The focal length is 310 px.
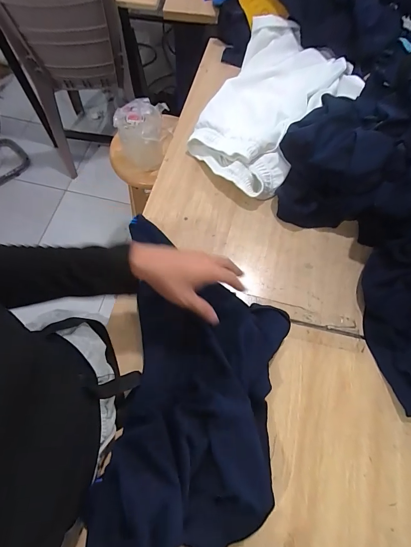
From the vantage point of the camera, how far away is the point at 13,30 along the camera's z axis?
1.110 meters

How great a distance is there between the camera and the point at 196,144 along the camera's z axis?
0.710m

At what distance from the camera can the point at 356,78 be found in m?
0.806

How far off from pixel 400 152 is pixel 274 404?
1.554 ft

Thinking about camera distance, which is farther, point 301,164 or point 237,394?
point 301,164

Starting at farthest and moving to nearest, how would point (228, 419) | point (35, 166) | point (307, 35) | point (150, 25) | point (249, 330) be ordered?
point (150, 25) → point (35, 166) → point (307, 35) → point (249, 330) → point (228, 419)

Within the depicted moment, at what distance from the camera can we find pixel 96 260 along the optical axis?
41.4cm

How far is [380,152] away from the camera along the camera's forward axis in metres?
0.544

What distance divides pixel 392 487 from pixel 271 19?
105.1 cm

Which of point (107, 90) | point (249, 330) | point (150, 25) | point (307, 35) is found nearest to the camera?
point (249, 330)

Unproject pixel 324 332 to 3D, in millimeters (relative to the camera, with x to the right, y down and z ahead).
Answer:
(214, 105, 562)

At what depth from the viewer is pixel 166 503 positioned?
39.6 centimetres

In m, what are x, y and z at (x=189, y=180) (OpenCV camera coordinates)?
(-0.035, -0.206, 0.689)

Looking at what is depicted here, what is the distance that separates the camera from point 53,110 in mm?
1586

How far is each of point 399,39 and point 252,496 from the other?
3.818 feet

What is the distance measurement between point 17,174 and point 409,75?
6.138 feet

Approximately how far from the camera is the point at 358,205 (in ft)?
1.902

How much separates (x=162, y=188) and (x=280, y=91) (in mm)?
382

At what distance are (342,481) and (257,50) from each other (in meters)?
0.987

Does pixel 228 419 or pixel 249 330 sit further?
pixel 249 330

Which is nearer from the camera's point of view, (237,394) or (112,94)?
(237,394)

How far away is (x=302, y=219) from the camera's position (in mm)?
632

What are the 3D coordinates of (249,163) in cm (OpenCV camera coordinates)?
(9.1, -23.0, 65.2)
